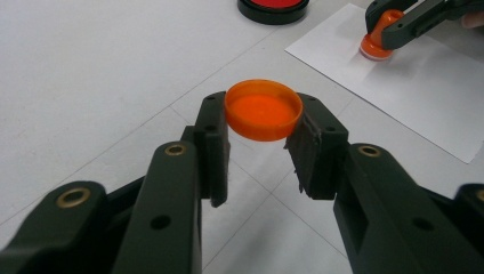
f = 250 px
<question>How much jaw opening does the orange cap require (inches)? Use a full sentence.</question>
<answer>The real-world width of the orange cap is close to 1.2 inches.</answer>
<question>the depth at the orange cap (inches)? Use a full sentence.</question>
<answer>Looking through the camera, the orange cap is about 4.1 inches away.</answer>
